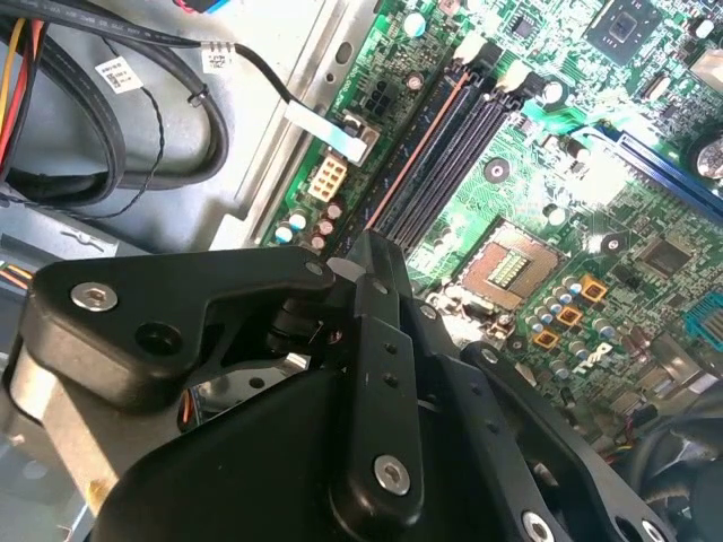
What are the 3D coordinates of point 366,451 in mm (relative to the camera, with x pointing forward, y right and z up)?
(64, 1, -26)

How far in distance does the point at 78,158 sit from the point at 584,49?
23.3cm

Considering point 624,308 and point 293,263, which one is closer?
point 293,263

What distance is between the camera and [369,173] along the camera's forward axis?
20.0cm

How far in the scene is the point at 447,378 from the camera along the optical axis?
9.1cm

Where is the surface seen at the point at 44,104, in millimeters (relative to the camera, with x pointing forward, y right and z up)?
(201, -144, 76)

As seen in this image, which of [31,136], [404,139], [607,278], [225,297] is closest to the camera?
[225,297]

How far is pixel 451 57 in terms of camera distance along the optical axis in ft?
0.593

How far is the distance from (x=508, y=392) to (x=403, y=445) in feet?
0.151

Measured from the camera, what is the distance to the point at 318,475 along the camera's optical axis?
0.066 meters

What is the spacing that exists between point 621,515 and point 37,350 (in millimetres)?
100

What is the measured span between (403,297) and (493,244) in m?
0.114

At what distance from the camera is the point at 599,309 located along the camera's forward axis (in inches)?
9.62

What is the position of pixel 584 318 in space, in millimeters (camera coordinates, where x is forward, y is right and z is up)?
(247, 125, -27)

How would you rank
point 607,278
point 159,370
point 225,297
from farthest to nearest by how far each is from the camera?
point 607,278 > point 225,297 > point 159,370

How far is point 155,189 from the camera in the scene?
21.4 cm

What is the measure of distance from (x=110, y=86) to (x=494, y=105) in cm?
16.9

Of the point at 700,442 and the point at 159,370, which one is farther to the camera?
the point at 700,442

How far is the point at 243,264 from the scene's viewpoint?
0.098m

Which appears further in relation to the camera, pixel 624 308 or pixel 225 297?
pixel 624 308

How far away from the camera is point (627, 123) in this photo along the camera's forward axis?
0.639 ft

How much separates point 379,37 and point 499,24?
48mm

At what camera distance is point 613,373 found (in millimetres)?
267
